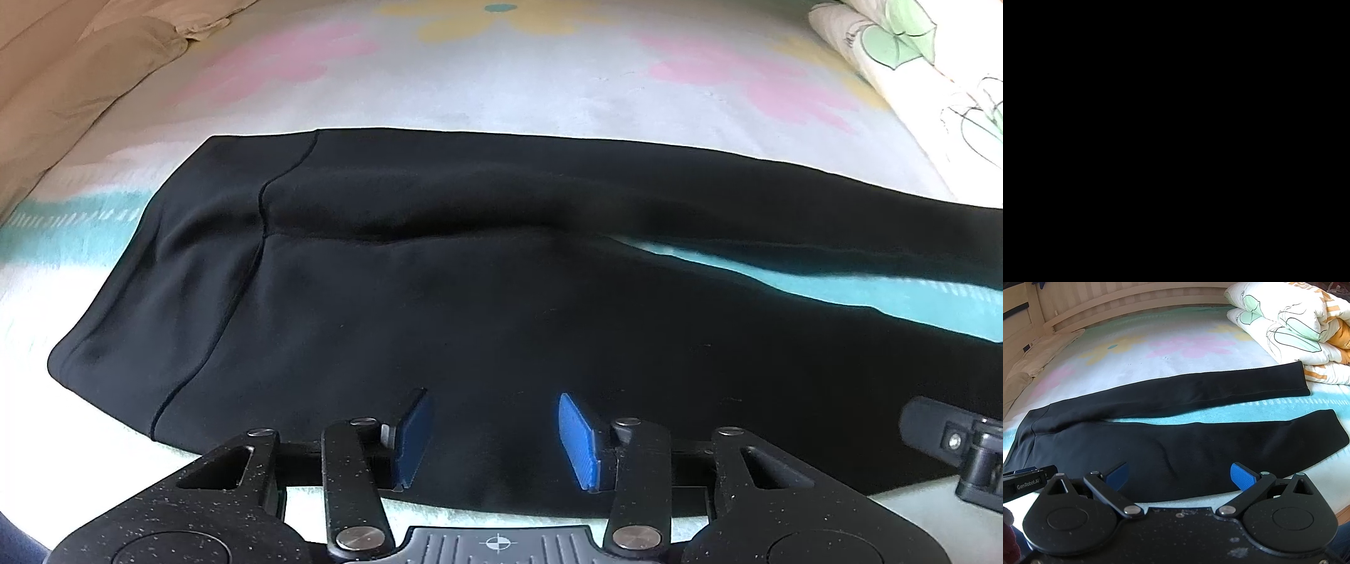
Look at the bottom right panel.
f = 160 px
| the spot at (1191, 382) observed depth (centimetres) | 31.3 |
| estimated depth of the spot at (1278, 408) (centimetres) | 28.3 |
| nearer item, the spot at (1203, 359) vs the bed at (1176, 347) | spot at (1203, 359) |
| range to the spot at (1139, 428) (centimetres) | 25.5 |
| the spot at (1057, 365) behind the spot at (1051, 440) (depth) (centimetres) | 35.1 |
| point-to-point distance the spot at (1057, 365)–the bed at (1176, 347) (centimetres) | 64.3 |
